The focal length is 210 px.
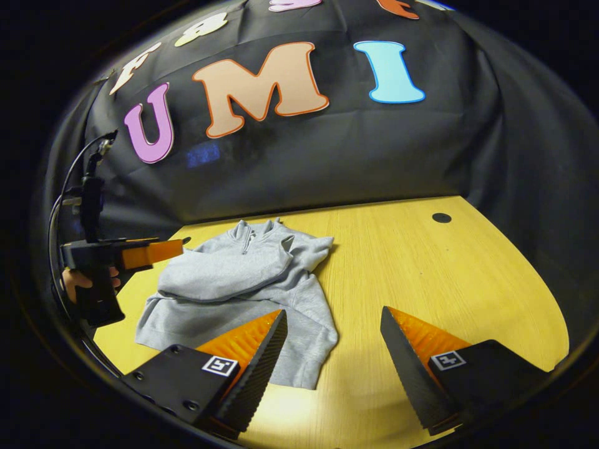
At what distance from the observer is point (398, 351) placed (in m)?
0.086

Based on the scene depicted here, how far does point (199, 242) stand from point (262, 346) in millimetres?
671

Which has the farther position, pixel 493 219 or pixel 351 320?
pixel 493 219

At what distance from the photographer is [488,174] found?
43.7 centimetres

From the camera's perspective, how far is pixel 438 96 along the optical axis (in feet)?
1.218

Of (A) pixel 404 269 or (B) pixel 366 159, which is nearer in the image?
(A) pixel 404 269

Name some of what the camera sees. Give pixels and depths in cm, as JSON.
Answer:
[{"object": "garment", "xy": [242, 293], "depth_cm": 36.3}, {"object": "table", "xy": [429, 268], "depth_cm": 31.8}]

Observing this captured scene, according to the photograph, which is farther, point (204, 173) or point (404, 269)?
point (204, 173)

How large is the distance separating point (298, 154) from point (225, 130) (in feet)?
0.859

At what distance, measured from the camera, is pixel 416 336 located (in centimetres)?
8.4

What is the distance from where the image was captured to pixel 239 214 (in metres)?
0.740

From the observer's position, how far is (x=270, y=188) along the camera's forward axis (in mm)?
650

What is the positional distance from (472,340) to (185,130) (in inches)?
37.19

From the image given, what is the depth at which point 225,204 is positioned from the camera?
0.710 m

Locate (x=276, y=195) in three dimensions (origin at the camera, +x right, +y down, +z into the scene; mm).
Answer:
(-78, -109, 663)

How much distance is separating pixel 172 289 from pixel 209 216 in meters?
0.419

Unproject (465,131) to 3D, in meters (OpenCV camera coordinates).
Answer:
(0.504, -0.345, 0.401)

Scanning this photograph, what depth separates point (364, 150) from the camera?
527 mm
